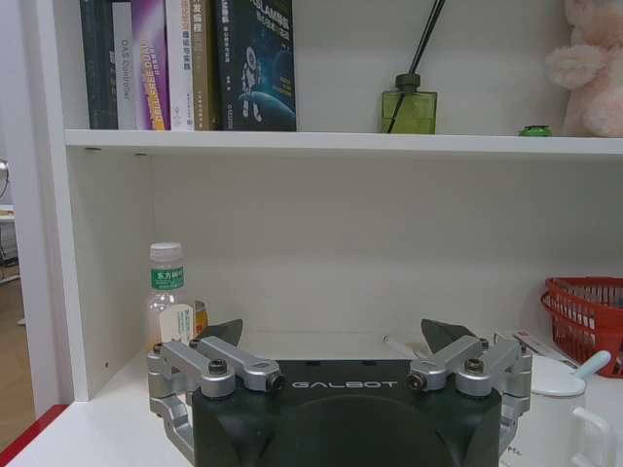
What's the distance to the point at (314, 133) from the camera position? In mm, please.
427 millimetres

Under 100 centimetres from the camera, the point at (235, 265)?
yes

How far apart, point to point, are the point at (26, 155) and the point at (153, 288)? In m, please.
0.402 metres

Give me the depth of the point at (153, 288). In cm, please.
48.3 centimetres

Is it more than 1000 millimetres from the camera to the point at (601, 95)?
no

